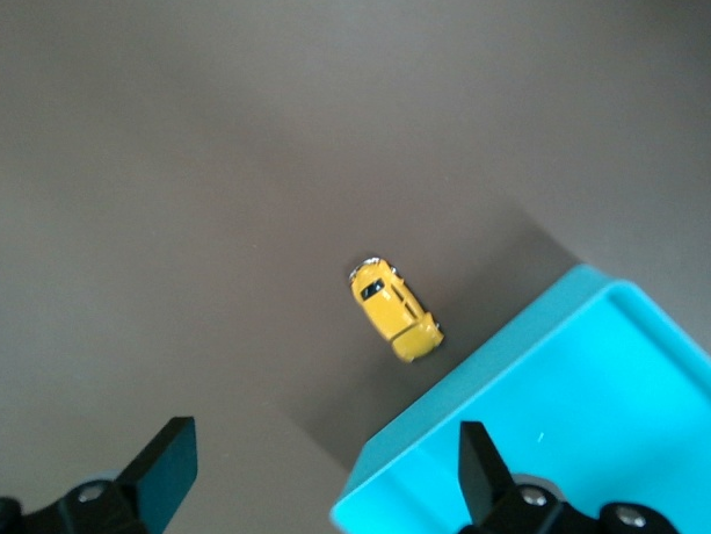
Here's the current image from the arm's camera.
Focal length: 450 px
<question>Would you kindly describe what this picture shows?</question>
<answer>A small yellow toy car sits on a plain grey-brown surface beside a bright blue container, with dark gripper fingers at the bottom edge.</answer>
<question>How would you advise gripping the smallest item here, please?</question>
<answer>Gently, across its narrower sides.</answer>
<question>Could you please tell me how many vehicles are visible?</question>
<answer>There is one vehicle.</answer>
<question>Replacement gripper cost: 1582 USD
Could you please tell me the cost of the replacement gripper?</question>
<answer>The replacement gripper costs 1582 USD.</answer>
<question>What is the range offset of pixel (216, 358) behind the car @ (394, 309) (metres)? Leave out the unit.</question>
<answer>0.083</answer>
